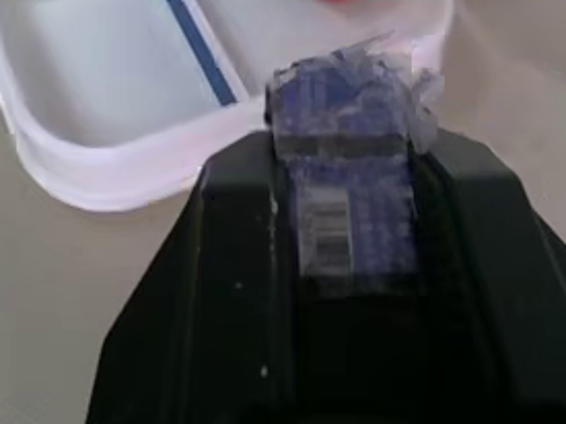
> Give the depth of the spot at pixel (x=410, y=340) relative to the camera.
Approximately 7.1 cm
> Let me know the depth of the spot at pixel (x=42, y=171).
Approximately 14.8 cm
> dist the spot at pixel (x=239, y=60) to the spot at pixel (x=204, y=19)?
Approximately 1.1 cm
